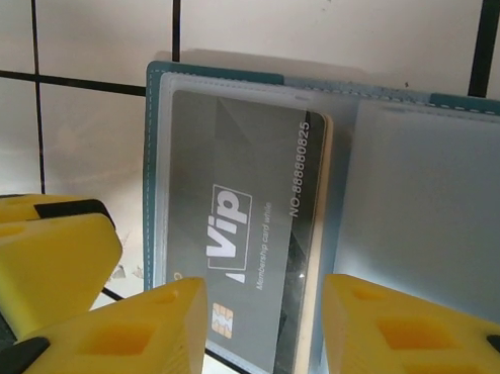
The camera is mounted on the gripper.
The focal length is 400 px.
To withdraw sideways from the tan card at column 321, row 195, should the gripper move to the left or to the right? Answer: left
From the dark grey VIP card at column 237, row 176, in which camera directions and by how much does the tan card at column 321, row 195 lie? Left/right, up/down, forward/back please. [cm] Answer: 2.3 right; 0.4 down; 1.4 back
